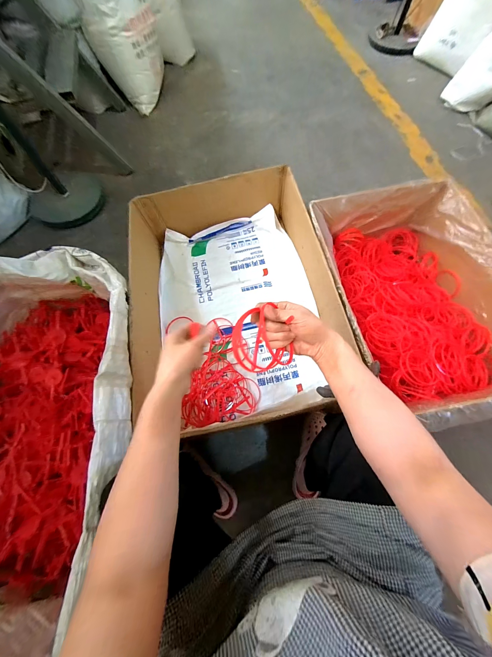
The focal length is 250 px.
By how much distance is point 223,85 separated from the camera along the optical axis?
136.7cm

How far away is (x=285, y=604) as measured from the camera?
0.26 metres

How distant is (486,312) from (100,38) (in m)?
1.83

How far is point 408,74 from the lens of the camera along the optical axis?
135.7 centimetres

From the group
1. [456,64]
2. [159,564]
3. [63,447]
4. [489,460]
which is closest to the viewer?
[159,564]

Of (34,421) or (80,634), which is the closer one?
(80,634)

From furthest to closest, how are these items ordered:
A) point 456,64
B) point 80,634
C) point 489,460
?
point 456,64 → point 489,460 → point 80,634

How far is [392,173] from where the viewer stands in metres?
1.19

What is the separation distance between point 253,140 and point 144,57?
66.4 cm

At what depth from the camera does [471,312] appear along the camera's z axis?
685 millimetres

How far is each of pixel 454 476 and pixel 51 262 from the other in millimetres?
820

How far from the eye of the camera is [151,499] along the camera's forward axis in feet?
0.96

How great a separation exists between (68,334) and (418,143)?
164.3cm

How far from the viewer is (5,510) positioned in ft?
1.62

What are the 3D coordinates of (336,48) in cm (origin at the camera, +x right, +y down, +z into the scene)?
(54.1, -167.0, 146.7)

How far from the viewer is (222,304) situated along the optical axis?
2.510 feet

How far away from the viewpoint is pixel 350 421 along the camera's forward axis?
356 mm

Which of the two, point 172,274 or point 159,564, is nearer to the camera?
point 159,564

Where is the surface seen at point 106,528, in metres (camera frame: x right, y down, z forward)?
(-0.152, 0.217, 0.268)

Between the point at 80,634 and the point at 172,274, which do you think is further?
the point at 172,274

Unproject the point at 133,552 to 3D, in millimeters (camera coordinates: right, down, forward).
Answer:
(-120, 239, 262)

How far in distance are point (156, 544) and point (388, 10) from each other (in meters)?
2.91

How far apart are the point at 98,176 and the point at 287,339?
47.46 inches
